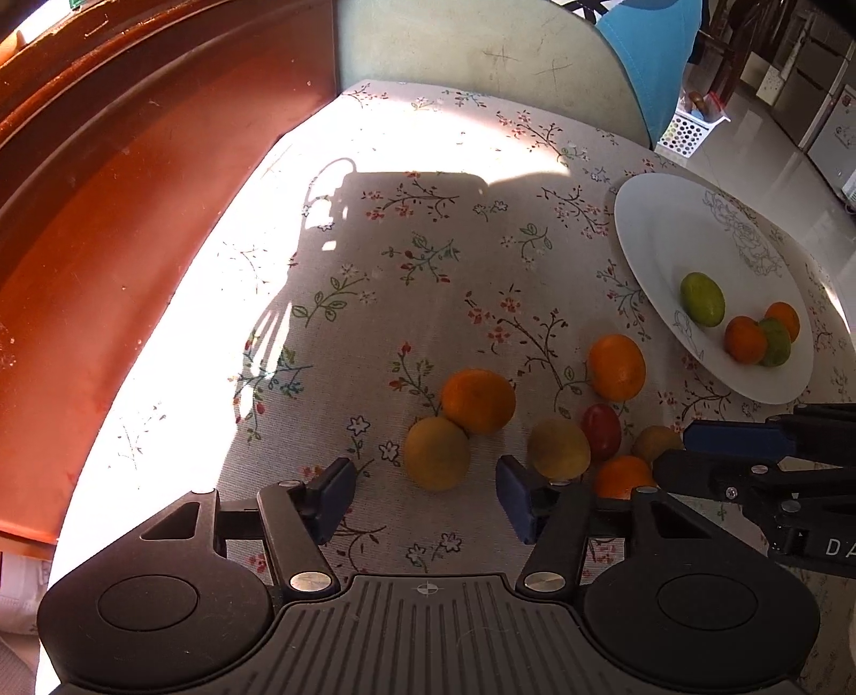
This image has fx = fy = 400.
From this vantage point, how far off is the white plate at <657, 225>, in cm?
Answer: 24.6cm
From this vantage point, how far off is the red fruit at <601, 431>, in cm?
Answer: 16.9cm
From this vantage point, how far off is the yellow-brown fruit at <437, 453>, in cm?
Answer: 15.3cm
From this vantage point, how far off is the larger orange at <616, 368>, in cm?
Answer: 17.1cm
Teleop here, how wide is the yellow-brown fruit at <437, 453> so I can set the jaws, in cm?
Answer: 2.8cm
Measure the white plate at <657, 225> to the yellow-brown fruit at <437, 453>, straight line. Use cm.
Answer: 23.4cm
